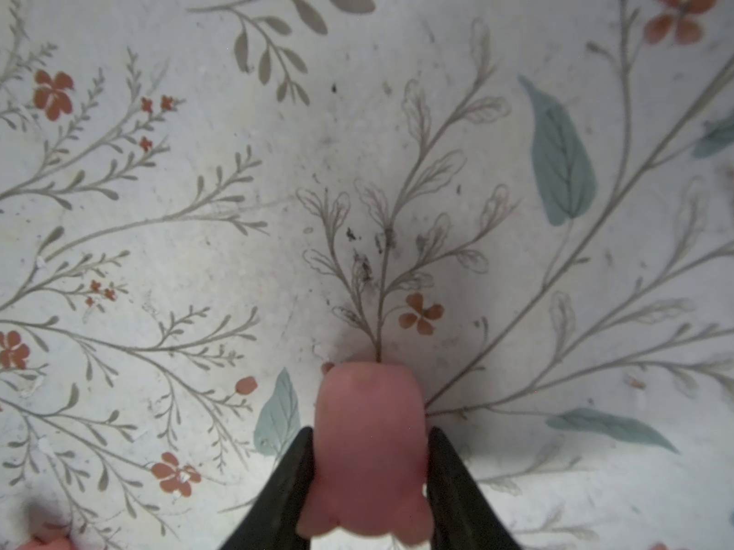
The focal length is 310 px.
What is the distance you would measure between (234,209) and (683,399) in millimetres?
135

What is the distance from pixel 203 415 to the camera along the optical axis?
11.0 centimetres

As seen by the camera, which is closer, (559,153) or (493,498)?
(559,153)

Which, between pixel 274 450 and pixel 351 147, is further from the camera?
pixel 274 450

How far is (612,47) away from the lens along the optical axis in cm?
6.9

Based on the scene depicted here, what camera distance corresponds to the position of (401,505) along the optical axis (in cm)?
8.1

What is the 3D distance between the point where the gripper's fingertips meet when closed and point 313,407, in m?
0.021

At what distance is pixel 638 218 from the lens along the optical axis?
75 mm

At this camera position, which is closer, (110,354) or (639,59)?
(639,59)

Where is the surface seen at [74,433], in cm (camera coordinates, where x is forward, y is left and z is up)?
(12.2, 11.3, -5.7)

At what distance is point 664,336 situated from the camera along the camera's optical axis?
0.263 feet

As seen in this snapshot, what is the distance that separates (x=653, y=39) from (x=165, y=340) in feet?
0.509

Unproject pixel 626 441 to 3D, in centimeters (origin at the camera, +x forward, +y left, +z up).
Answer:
(8.8, -7.4, -4.4)

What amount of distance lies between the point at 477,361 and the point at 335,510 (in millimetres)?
53

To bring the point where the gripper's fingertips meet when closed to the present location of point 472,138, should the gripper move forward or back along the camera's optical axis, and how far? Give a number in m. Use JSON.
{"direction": "back", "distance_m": 0.018}

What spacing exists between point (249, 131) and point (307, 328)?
2.22 inches

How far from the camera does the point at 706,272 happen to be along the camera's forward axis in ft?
0.247

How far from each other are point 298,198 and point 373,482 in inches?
2.89

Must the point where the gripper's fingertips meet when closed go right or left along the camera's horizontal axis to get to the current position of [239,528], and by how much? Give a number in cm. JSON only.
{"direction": "left", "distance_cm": 2.5}

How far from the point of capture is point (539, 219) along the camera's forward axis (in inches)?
3.11

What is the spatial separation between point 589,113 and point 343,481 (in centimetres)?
10.4

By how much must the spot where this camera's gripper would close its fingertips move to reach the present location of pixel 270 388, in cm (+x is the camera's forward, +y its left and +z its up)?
(0.8, 3.2, 1.3)

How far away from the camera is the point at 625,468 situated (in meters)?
0.089

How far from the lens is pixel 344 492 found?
3.13 inches

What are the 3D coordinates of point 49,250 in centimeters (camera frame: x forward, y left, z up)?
(10.6, 10.8, 0.8)
